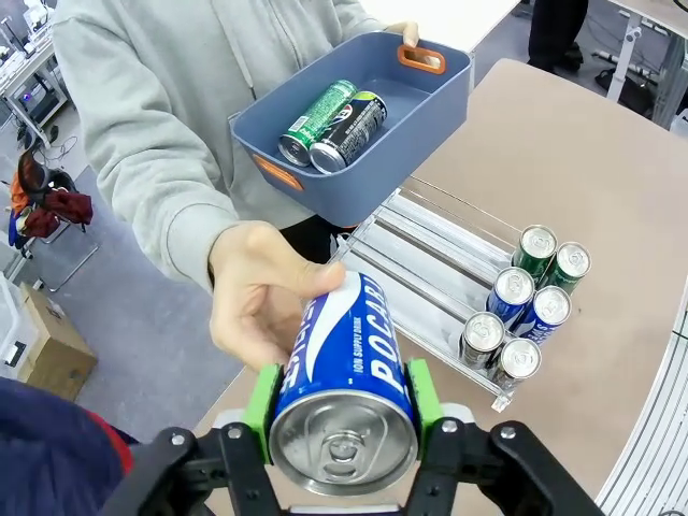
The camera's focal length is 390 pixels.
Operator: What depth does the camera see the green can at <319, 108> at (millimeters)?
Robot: 467 millimeters
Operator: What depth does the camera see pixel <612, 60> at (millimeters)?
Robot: 2035 millimeters
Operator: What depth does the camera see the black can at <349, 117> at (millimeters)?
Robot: 448 millimeters
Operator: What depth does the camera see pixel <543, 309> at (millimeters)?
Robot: 433 millimeters
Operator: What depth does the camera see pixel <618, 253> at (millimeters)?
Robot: 579 millimeters
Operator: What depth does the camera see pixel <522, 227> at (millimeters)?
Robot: 642 millimeters
